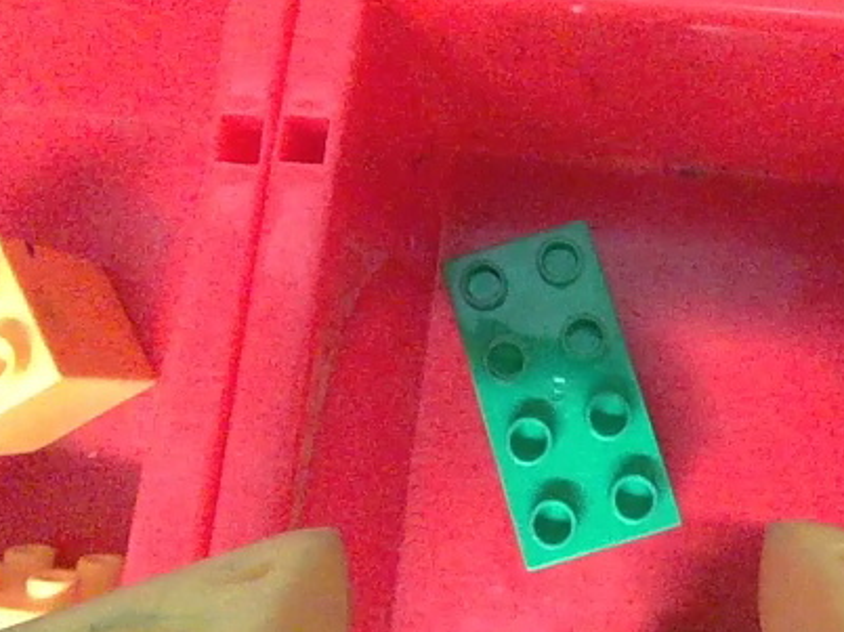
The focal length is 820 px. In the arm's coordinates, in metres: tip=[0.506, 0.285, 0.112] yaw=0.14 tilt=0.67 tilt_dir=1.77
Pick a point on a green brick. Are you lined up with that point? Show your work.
Green brick: at (555, 385)
Spot straight below the gripper: (568, 518)
Offset right in the image ≈ -0.003 m
Offset up in the image ≈ 0.025 m
Image right, in the arm's axes = (cos(yaw), sin(yaw)) = (cos(0.14), sin(0.14)) = (0.990, 0.140)
Image up, in the arm's axes = (-sin(yaw), cos(yaw)) = (-0.140, 0.990)
Move = offset right × image right + offset up × image up = -0.003 × (0.990, 0.140) + 0.025 × (-0.140, 0.990) = (-0.006, 0.024) m
New position = tip + move = (0.506, 0.285) + (-0.006, 0.024) = (0.500, 0.309) m
Length of the move = √((-0.006)² + 0.024²) = 0.025 m
Lined up (within 0.02 m)? 0.025 ≥ 0.02, so no
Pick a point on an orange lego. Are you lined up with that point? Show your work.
Orange lego: at (5, 347)
Spot straight below the gripper: (568, 518)
Offset right in the image ≈ -0.101 m
Offset up in the image ≈ 0.032 m
Image right, in the arm's axes = (cos(yaw), sin(yaw)) = (cos(0.14), sin(0.14)) = (0.990, 0.140)
Image up, in the arm's axes = (-sin(yaw), cos(yaw)) = (-0.140, 0.990)
Move = offset right × image right + offset up × image up = -0.101 × (0.990, 0.140) + 0.032 × (-0.140, 0.990) = (-0.104, 0.018) m
New position = tip + move = (0.506, 0.285) + (-0.104, 0.018) = (0.402, 0.303) m
Length of the move = √((-0.104)² + 0.018²) = 0.106 m
Lined up (within 0.02 m)? 0.106 ≥ 0.02, so no
